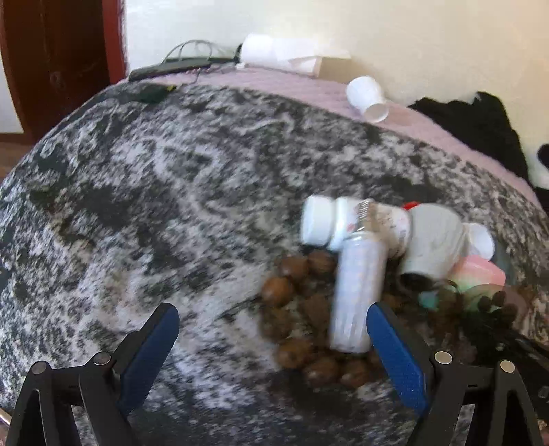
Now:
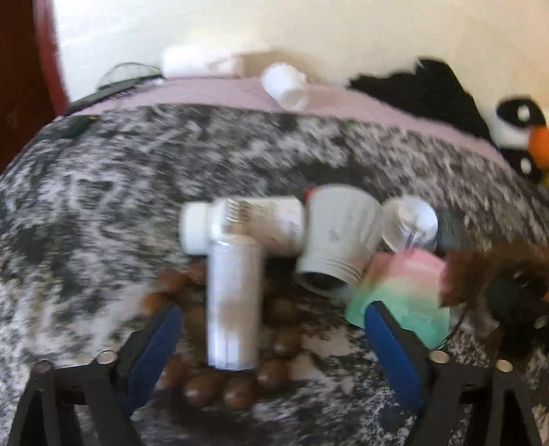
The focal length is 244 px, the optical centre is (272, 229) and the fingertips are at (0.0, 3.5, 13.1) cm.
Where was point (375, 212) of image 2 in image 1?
[461, 232]
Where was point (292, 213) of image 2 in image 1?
[403, 221]
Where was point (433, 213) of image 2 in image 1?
[490, 240]
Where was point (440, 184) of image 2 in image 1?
[491, 214]
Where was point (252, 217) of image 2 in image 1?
[375, 219]
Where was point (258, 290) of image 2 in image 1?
[381, 284]
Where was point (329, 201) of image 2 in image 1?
[431, 216]
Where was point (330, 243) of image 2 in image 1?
[431, 252]
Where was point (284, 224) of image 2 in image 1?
[397, 230]
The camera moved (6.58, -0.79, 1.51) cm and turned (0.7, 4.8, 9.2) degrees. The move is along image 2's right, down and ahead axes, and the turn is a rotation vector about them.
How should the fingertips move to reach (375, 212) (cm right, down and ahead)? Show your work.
Same point in image 1: (461, 232)
Lens distortion: too large to triangulate
Estimated depth ~ 14.4 cm
Right of the camera ~ 6.5 cm
Down from the camera ~ -1.1 cm
From the fingertips = (right, down, depth) - fingertips = (6.5, -1.1, 14.4) - (0.0, 3.5, 13.1) = (6.5, -4.6, 1.3) cm
Between the fingers? no
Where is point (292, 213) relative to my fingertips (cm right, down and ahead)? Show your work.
Same point in image 1: (403, 221)
Lens distortion: too large to triangulate
Estimated depth ~ 14.9 cm
Right of the camera = (x - centre x) * depth / focal length = (292 - 272) * 14.9 / 244 = 1.2 cm
Down from the camera = (y - centre y) * depth / focal length = (213 - 229) * 14.9 / 244 = -1.0 cm
From the fingertips = (right, down, depth) - fingertips = (1.2, -1.0, 14.9) - (0.0, 3.5, 13.1) = (1.2, -4.5, 1.8) cm
Between the fingers? no
